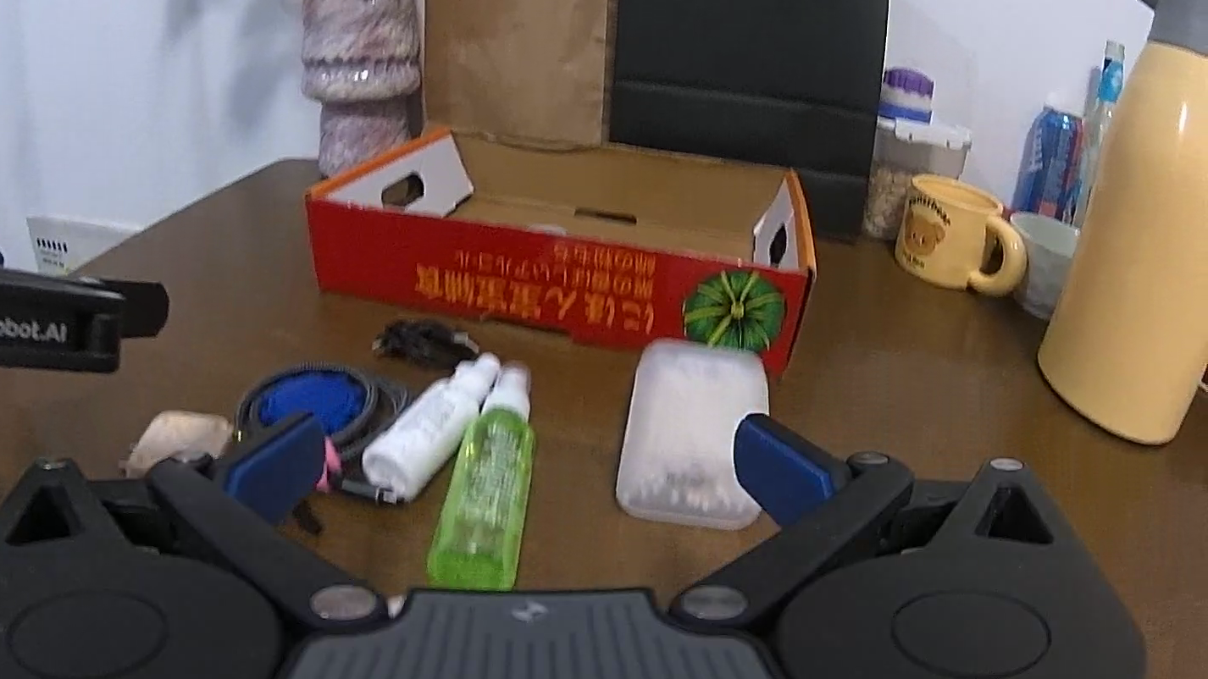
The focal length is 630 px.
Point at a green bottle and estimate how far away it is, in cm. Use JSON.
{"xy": [476, 546], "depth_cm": 20.5}
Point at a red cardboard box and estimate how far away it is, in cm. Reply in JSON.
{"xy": [612, 244], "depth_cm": 34.9}
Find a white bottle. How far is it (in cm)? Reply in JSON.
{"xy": [401, 462], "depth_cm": 24.8}
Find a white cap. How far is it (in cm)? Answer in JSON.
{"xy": [513, 382], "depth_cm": 30.5}
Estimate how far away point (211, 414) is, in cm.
30.4
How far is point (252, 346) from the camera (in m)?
0.369
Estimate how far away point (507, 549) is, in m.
0.208
